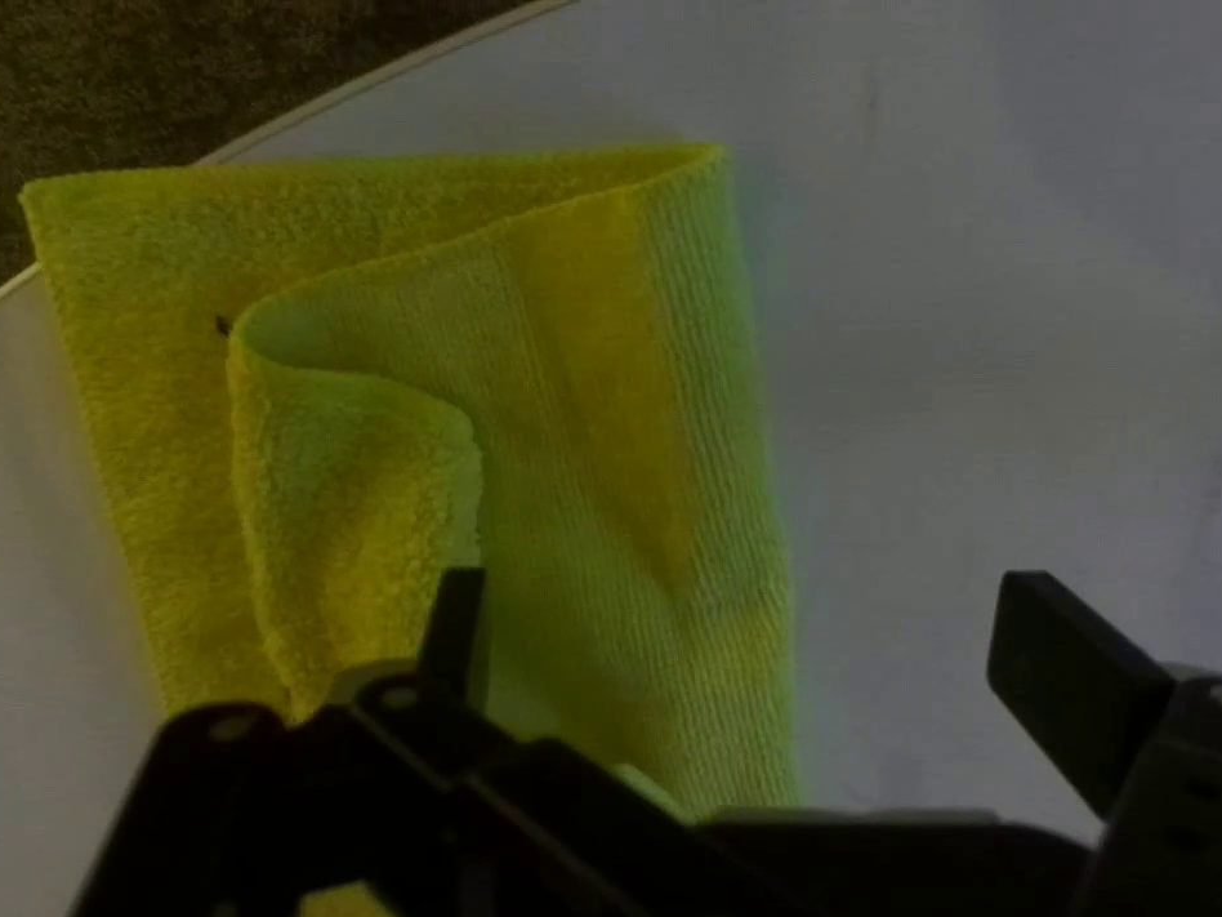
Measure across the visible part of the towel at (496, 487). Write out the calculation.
True size ≈ 15.9 cm
Edge pixels: (110, 510), (767, 472)
Apparent size = √((767 - 110)² + (510 - 472)²) = 658 px
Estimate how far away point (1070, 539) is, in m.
0.201
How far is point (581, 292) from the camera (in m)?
0.191
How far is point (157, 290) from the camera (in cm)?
21.0
